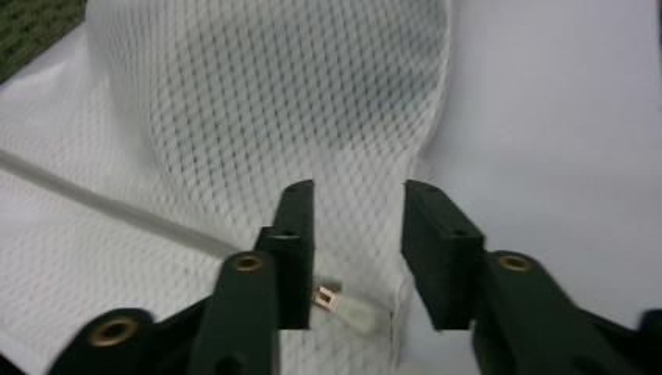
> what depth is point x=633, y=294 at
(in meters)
0.138 m
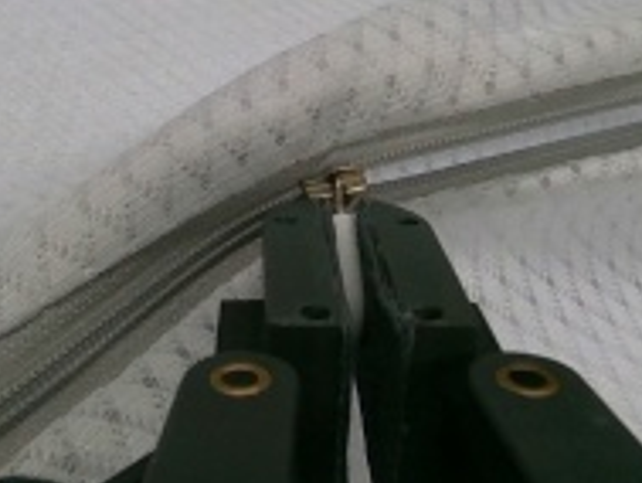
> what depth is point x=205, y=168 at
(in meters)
0.110 m
